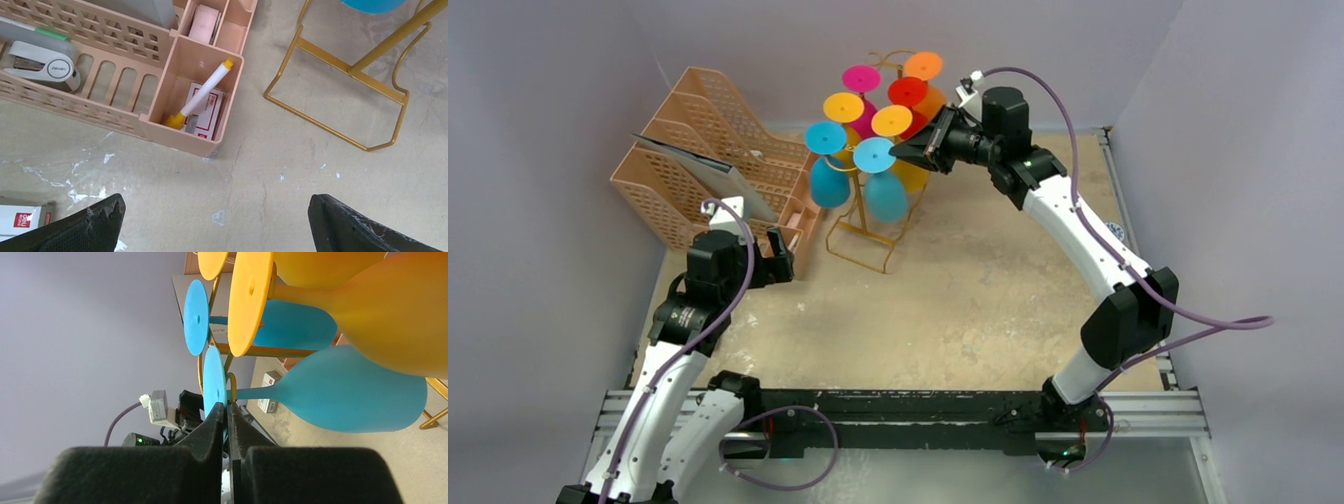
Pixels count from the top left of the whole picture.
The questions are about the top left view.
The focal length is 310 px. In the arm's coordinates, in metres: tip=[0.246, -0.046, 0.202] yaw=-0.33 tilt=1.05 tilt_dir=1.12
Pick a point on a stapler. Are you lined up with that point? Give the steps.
Stapler: at (44, 59)
Where the gripper would land if lowered straight down: (195, 208)
Error right in the picture ~ -0.151 m
Error up in the picture ~ 0.139 m
Picture right, in the arm's axes = (cos(yaw), sin(yaw)) = (cos(-0.33), sin(-0.33)) = (0.946, -0.324)
Picture up, in the arm's axes = (-sin(yaw), cos(yaw)) = (0.324, 0.946)
Move = error right * picture right + error up * picture up = -0.151 * (0.946, -0.324) + 0.139 * (0.324, 0.946) = (-0.098, 0.180) m
Goal = tip + move = (0.246, -0.046) + (-0.098, 0.180) = (0.148, 0.134) m
Distance to move = sqrt((-0.098)**2 + 0.180**2) = 0.205 m
Lined up (within 0.02 m)? 0.205 >= 0.02, so no
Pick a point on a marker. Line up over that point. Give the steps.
Marker: at (202, 96)
Where the gripper would land if lowered straight down: (195, 208)
Error right in the picture ~ 0.000 m
Error up in the picture ~ 0.105 m
Picture right, in the arm's axes = (cos(yaw), sin(yaw)) = (cos(-0.33), sin(-0.33)) = (0.946, -0.324)
Picture up, in the arm's axes = (-sin(yaw), cos(yaw)) = (0.324, 0.946)
Move = error right * picture right + error up * picture up = 0.000 * (0.946, -0.324) + 0.105 * (0.324, 0.946) = (0.034, 0.099) m
Goal = tip + move = (0.246, -0.046) + (0.034, 0.099) = (0.280, 0.053) m
Distance to move = sqrt(0.034**2 + 0.099**2) = 0.105 m
Lined up before the move (within 0.02 m)? 0.105 >= 0.02, so no
